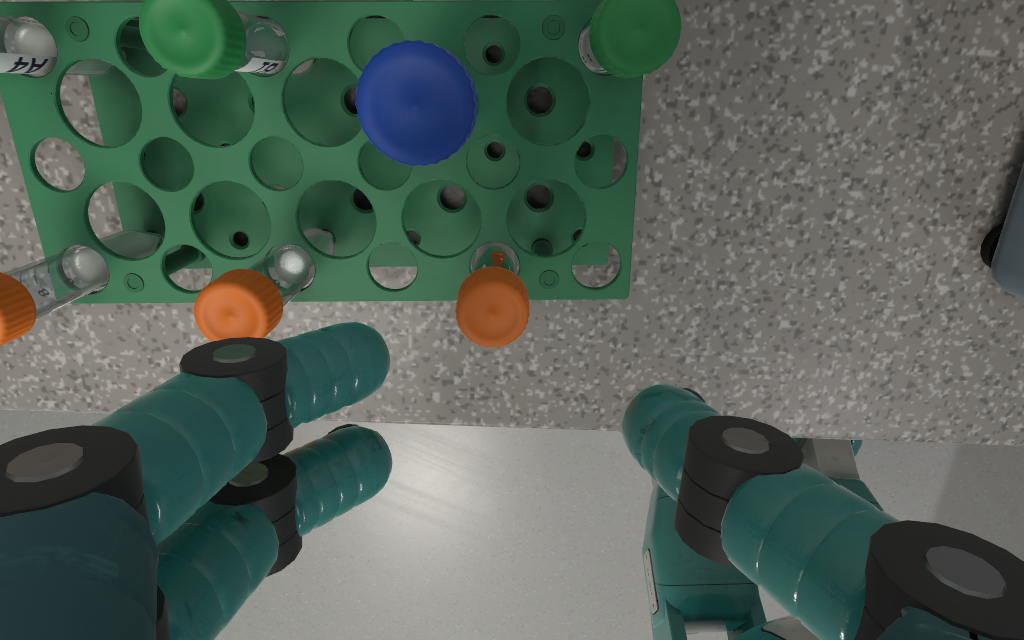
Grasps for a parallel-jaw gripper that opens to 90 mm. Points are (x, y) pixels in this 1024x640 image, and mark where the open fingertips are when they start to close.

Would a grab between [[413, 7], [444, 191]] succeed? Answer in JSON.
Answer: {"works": true}

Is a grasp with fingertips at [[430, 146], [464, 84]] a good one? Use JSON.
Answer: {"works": false, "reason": "too_narrow"}

